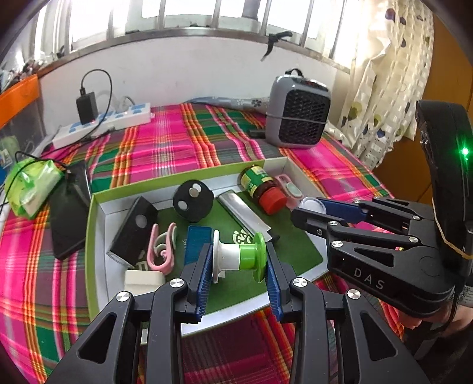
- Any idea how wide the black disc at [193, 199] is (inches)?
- 1.6 inches
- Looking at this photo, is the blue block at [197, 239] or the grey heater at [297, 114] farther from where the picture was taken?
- The grey heater
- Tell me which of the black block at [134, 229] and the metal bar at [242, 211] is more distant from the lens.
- The metal bar
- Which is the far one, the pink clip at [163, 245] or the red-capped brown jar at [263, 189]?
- The red-capped brown jar
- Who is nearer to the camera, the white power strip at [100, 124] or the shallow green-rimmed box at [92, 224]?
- The shallow green-rimmed box
